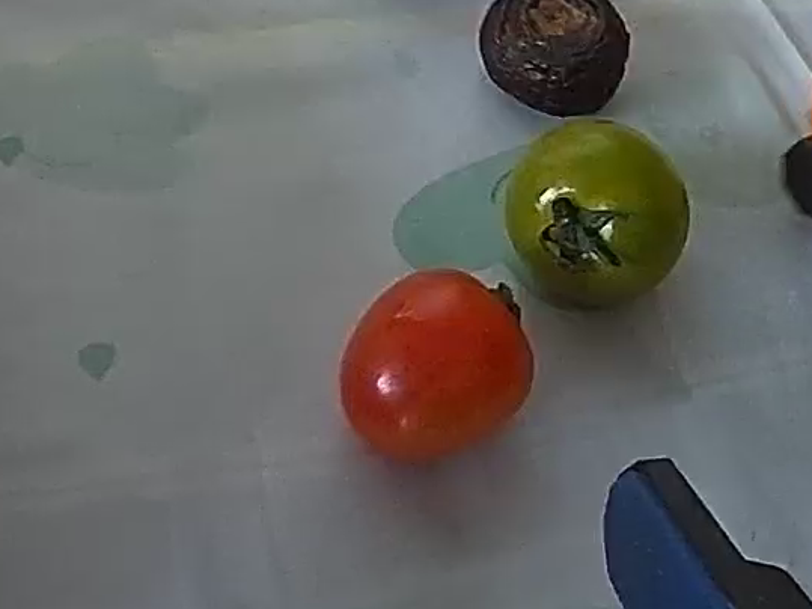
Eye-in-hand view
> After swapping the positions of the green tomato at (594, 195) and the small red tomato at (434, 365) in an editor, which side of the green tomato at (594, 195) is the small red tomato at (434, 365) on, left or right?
right
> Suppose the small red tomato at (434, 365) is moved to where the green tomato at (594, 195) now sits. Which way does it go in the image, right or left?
right
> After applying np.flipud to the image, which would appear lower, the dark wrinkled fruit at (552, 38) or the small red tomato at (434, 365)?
the dark wrinkled fruit
